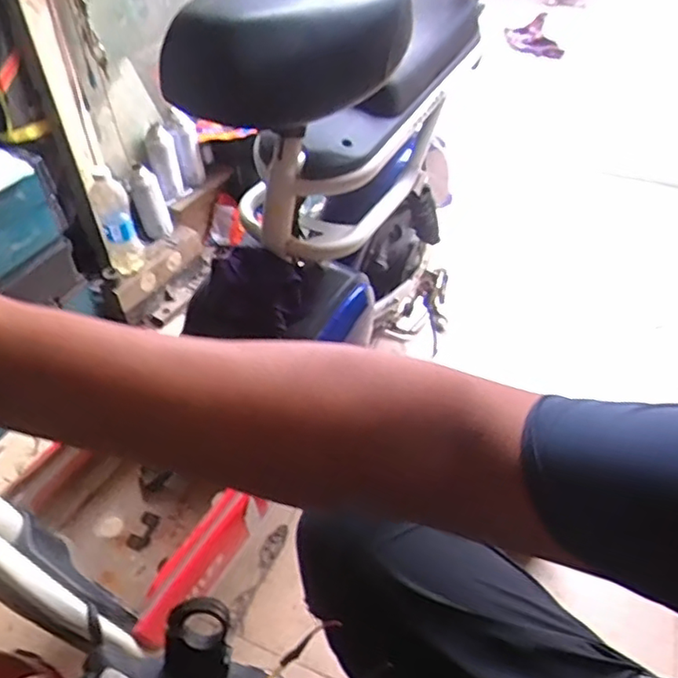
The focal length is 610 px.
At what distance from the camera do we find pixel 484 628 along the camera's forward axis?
0.491 m

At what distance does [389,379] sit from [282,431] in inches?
2.43

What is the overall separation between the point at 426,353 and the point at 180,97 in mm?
893

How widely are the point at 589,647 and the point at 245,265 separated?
0.559m

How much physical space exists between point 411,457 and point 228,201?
4.352 feet

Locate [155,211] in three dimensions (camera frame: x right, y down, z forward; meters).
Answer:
(-0.396, -0.276, 1.324)

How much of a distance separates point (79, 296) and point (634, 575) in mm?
1146

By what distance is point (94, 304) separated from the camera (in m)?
1.269

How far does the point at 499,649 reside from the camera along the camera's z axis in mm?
485

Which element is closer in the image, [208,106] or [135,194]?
[208,106]

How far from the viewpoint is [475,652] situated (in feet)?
1.592

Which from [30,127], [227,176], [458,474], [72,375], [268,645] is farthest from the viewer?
[227,176]

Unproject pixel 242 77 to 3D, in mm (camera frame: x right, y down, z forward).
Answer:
(-92, -248, 580)

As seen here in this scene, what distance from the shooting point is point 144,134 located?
49.84 inches

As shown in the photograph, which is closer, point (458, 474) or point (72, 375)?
point (72, 375)

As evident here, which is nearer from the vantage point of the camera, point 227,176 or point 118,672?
point 118,672

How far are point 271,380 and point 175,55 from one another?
40.9cm

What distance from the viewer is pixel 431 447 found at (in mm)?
316

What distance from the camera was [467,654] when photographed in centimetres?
48.5

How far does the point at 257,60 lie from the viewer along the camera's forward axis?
57.0 centimetres

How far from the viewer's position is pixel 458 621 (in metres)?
0.492

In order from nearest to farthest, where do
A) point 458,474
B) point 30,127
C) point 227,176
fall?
point 458,474, point 30,127, point 227,176

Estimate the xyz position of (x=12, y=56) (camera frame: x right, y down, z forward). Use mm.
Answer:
(-530, -457, 993)
